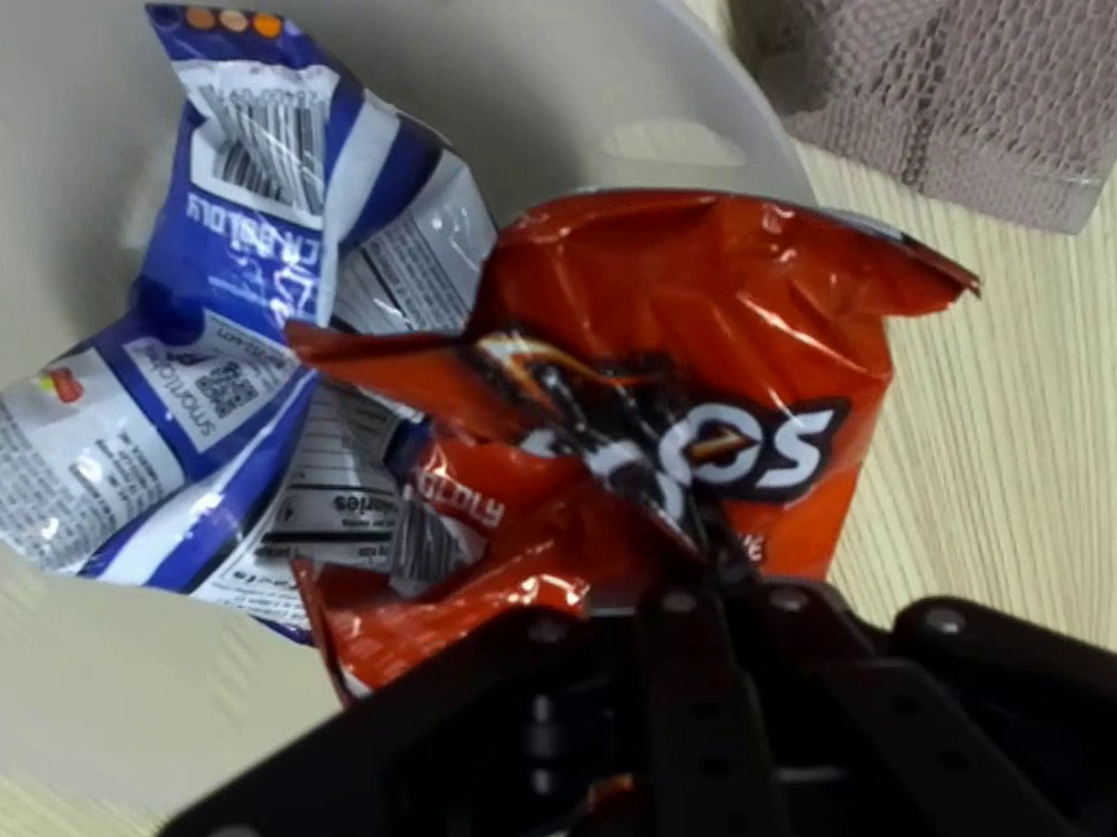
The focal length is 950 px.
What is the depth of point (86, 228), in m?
0.233
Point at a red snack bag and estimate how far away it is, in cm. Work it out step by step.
Position in the image: (663, 372)
Edge pixels: (581, 195), (667, 551)
Size in pixels = √((667 − 581)² + (551 − 195)²) = 366 px
Actual size ≈ 5.8 cm
Distance from the camera = focal length × actual size ÷ size in pixels = 950 × 5.8 ÷ 366 = 15.1 cm
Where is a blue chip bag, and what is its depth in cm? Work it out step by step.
Position in the image: (165, 466)
Edge pixels: (92, 578), (379, 100)
Size in pixels = √((379 − 92)² + (578 − 100)²) = 558 px
Actual size ≈ 11.4 cm
Distance from the camera = focal length × actual size ÷ size in pixels = 950 × 11.4 ÷ 558 = 19.4 cm
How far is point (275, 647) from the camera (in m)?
0.254
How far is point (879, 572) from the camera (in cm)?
34.7
